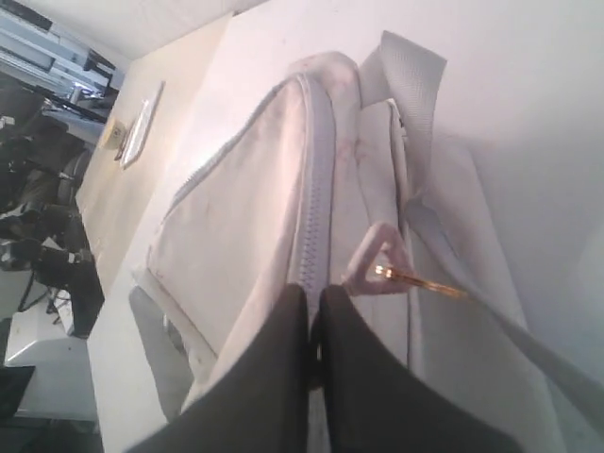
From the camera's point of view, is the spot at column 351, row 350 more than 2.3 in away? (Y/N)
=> Y.
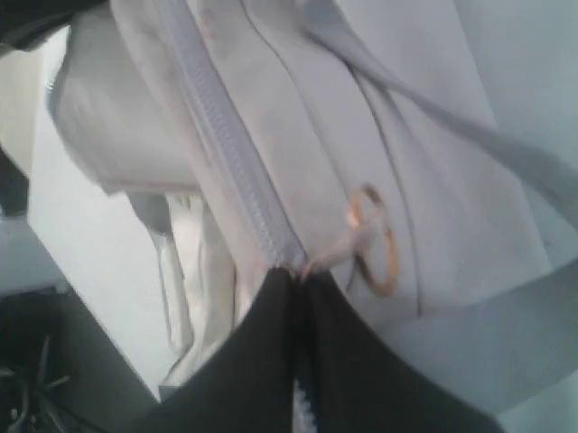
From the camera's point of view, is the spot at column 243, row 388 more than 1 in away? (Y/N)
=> Y.
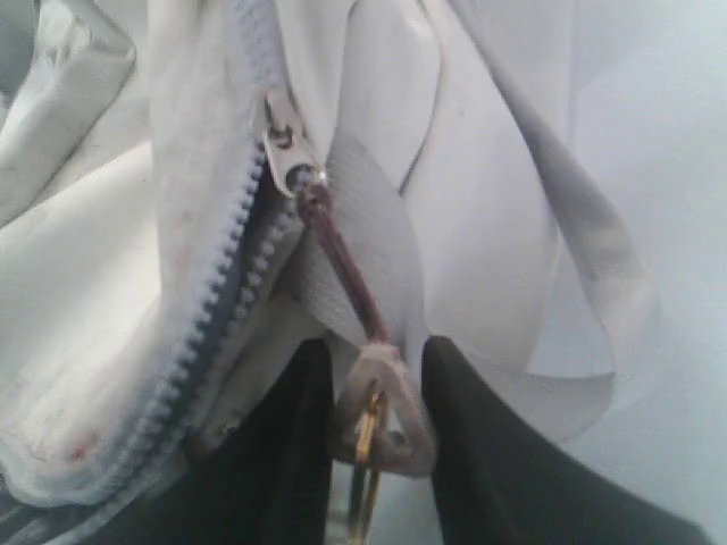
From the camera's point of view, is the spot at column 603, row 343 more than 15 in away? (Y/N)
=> N.
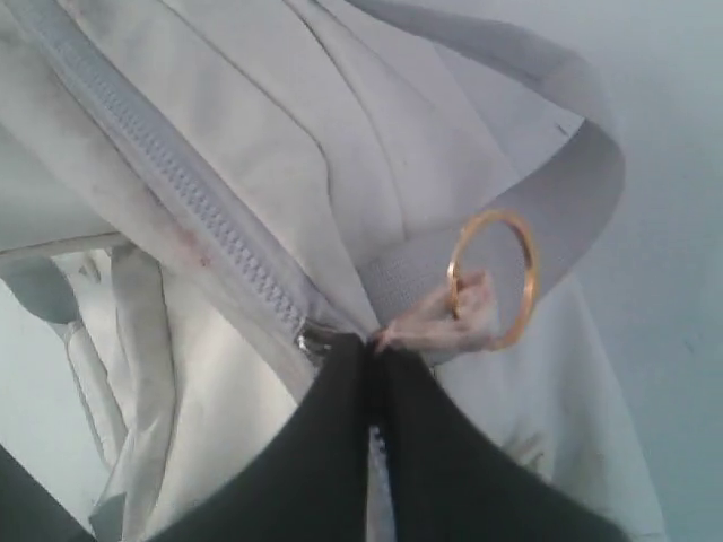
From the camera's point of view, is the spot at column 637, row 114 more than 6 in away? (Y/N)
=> Y.
